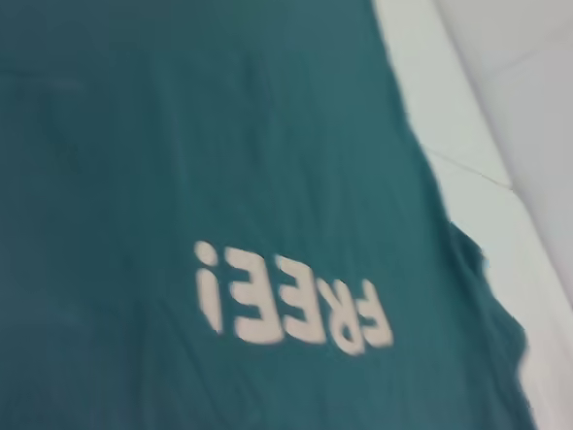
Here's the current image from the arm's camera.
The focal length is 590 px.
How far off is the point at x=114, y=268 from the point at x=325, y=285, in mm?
158

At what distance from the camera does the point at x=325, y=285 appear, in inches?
14.9

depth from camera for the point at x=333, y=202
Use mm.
435

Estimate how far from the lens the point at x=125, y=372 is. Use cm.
23.8

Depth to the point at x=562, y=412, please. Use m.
0.597

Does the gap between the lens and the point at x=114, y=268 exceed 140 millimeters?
yes

